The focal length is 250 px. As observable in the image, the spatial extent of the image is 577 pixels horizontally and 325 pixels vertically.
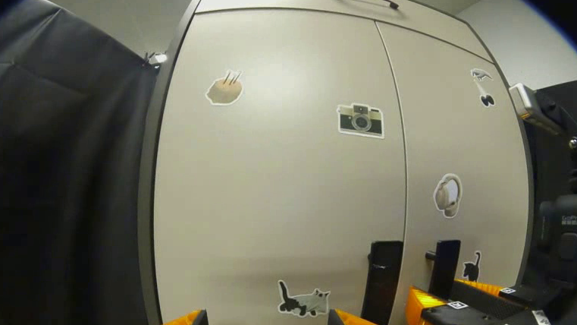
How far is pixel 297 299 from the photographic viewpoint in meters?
0.185

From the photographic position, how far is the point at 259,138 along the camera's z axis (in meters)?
0.212

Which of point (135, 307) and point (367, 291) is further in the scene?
point (135, 307)

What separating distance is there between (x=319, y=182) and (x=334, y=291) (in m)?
0.114

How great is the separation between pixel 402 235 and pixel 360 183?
0.071 m

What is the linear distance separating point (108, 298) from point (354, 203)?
76.3cm

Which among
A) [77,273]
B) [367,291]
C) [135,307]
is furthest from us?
[135,307]

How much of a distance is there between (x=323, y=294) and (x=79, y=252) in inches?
24.56

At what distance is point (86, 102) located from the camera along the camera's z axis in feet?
1.509

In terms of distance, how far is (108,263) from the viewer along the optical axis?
505 millimetres

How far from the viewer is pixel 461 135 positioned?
238 mm

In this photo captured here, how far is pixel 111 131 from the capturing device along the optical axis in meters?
0.572

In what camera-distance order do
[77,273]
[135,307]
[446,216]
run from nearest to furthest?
1. [446,216]
2. [77,273]
3. [135,307]

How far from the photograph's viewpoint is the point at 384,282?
162 mm

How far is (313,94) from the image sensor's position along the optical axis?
0.228 meters

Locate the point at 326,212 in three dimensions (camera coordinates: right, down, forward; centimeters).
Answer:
(3.3, 4.8, 20.4)

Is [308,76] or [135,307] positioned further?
[135,307]

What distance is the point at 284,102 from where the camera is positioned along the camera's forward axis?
22.3 centimetres

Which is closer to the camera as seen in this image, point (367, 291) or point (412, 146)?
point (367, 291)

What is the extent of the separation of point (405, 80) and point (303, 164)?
0.556ft

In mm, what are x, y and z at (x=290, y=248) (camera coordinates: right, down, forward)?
(2, 83, 194)

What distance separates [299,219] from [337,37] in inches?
9.32

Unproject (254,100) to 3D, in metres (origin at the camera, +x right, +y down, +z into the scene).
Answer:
(-0.031, -0.067, 0.220)
